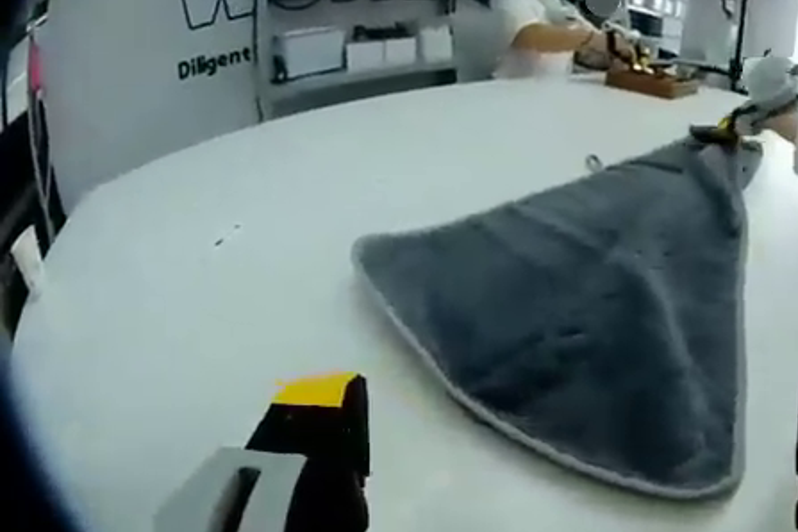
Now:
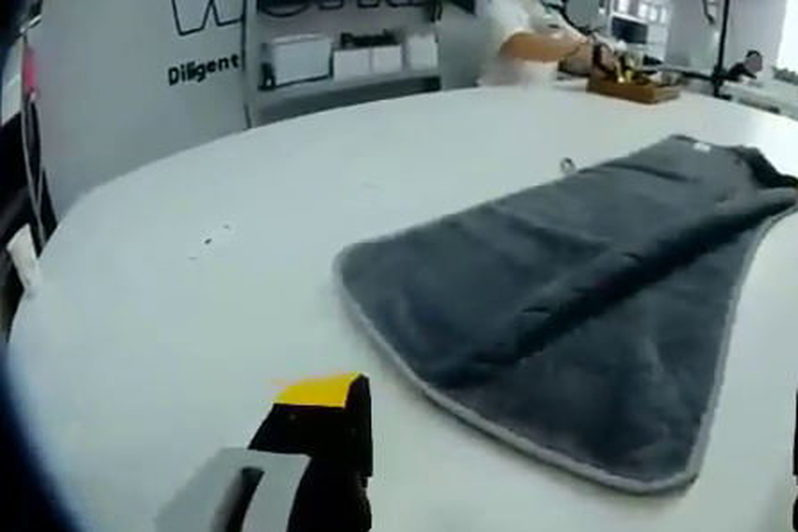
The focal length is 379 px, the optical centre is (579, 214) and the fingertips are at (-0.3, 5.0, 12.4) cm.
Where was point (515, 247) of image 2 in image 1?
[540, 247]
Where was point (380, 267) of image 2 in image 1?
[397, 266]
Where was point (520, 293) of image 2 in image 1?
[548, 296]
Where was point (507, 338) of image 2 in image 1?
[537, 343]
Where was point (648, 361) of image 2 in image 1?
[681, 367]
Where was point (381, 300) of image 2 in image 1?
[403, 300]
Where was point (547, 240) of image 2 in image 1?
[573, 240]
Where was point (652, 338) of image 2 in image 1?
[681, 341]
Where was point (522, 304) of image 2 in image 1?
[552, 307]
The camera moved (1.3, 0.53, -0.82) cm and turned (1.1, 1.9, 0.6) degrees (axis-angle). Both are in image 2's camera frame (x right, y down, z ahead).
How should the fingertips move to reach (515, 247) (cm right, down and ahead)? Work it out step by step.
Match in image 1: (540, 247)
Lens distortion: small
Corrected for the turn = (540, 247) rotated by (-1.1, -1.9, -0.6) degrees = (528, 255)
Parallax in x = 528 - 515 = 13 px
Pixels from centre = 528 - 579 = -51 px
Depth = (focal length * move right - pixels from centre * move ahead) / parallax = (379 * 1.3 - (-51) * (-0.82)) / 13 = (492.7 - 41.82) / 13 = 450.88 / 13 = 34.7 cm
Right of the camera = (x - centre x) * depth / focal length = (515 - 579) * 34.7 / 379 = -5.9 cm
Down from the camera = (y - centre y) * depth / focal length = (247 - 214) * 34.7 / 379 = 3.0 cm
From the fingertips = (right, down, depth) - fingertips = (-5.9, 3.0, 34.7) - (-0.3, 5.0, 12.4) = (-5.6, -2.0, 22.3) cm
Between the fingers? no
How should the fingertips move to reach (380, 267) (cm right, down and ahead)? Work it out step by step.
Match in image 1: (397, 266)
Lens distortion: too large to triangulate
Estimated depth: about 28.3 cm
Right of the camera: about -16.5 cm
Down from the camera: about 4.4 cm
From the fingertips = (right, down, depth) - fingertips = (-16.5, 4.4, 28.3) - (-0.3, 5.0, 12.4) = (-16.2, -0.6, 15.9) cm
Between the fingers? no
